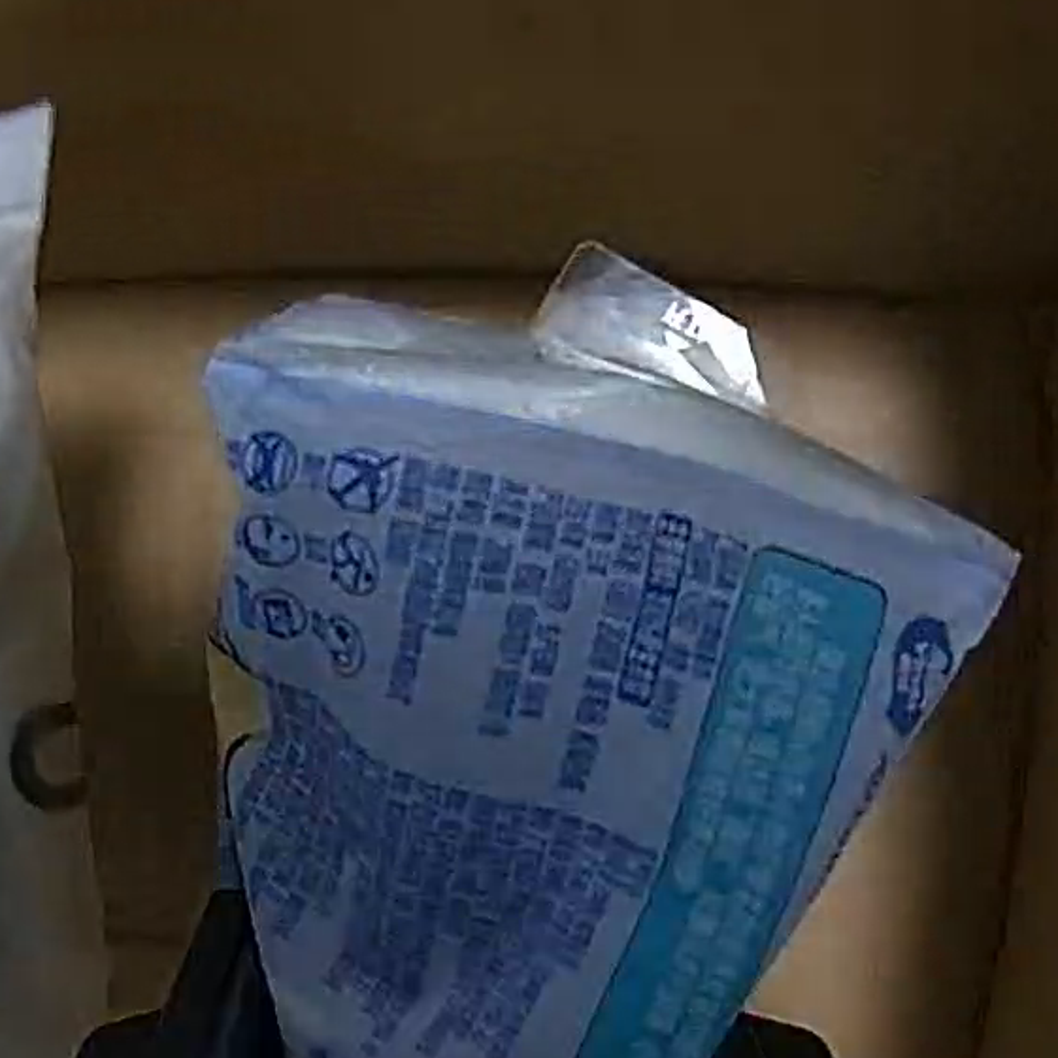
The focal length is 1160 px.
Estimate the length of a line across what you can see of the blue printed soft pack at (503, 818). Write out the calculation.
Physical span ≈ 5.0 cm
Edge pixels: (230, 832), (870, 801)
Span in the image = √((870 − 230)² + (832 − 801)²) = 641 px
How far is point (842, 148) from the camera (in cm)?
12.1
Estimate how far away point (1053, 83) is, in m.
0.097
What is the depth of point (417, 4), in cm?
9.9
